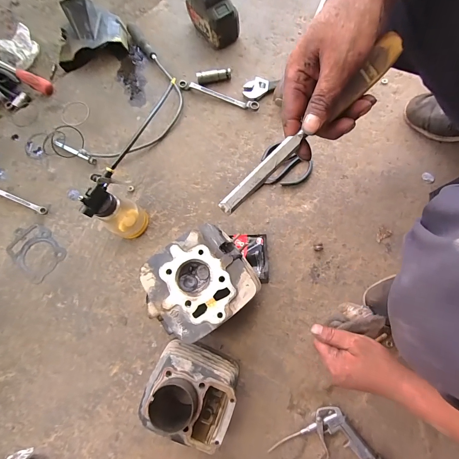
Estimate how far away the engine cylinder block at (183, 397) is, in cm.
44.3
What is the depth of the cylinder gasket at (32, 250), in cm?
53.9
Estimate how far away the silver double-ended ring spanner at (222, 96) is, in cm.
59.8
